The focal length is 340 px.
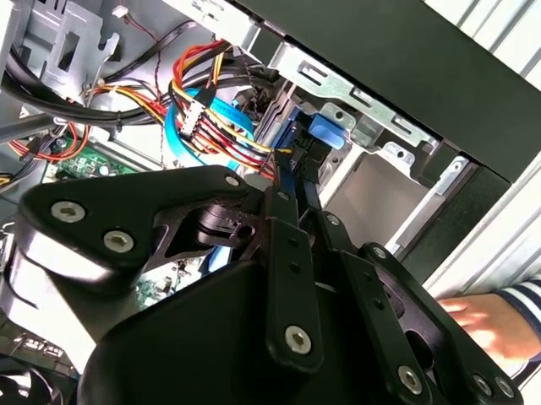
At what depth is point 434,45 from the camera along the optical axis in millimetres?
130

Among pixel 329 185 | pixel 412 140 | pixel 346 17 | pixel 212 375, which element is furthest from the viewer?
pixel 329 185

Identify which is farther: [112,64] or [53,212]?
[112,64]

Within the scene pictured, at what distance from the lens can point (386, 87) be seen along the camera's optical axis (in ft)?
0.445

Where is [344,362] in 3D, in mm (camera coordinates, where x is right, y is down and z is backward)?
(17, 36, -73)

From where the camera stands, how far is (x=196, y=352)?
0.062m

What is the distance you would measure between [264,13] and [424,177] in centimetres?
10.0

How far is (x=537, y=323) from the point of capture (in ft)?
1.190

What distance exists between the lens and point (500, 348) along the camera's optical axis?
1.163 ft

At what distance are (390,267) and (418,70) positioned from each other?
0.080 meters

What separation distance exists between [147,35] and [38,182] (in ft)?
0.564

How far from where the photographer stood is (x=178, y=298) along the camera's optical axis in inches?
2.80

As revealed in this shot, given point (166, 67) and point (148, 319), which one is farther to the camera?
point (166, 67)

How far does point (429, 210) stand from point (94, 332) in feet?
0.493

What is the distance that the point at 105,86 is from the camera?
0.807 feet

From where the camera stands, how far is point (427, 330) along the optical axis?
0.095 m

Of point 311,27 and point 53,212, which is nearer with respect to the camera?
point 53,212

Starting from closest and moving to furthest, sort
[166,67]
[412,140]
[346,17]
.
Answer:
[346,17] < [412,140] < [166,67]

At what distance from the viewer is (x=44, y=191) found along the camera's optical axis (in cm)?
7.1

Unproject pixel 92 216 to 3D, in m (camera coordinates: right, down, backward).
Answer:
(-0.038, 0.003, -0.071)

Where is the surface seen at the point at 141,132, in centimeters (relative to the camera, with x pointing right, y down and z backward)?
(-11.8, -6.3, -30.7)

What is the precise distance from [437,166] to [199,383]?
139 mm

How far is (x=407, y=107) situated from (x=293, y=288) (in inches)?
3.95
